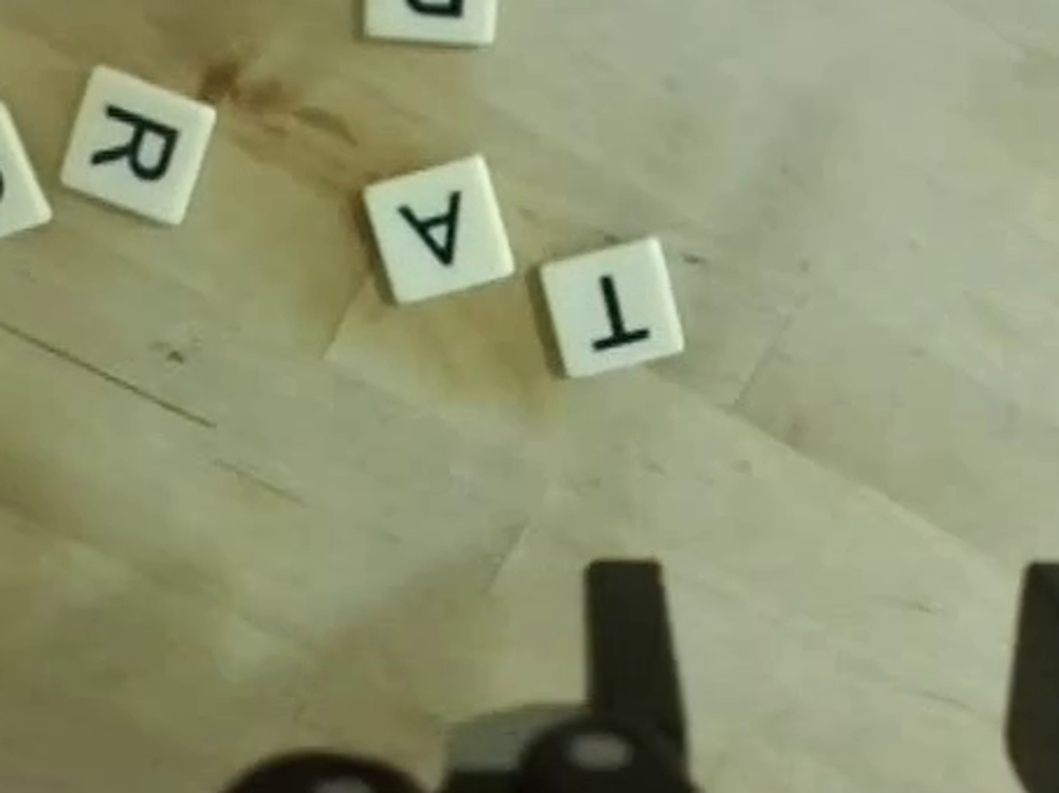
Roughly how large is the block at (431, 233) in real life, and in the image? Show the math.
Real size ~ 1.9 cm
Endpoints: (377, 249), (501, 214)
Size in pixels = sqrt((501 - 377)**2 + (249 - 214)**2) = 129 px
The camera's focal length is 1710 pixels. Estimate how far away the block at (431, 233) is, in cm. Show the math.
Distance from the camera = focal length * real size / size in pixels = 1710 * 1.9 / 129 = 25.2 cm
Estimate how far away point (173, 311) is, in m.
0.263
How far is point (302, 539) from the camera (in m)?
0.277
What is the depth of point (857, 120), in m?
0.256
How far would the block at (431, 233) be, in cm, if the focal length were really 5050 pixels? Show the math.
Distance from the camera = focal length * real size / size in pixels = 5050 * 1.9 / 129 = 74.4 cm
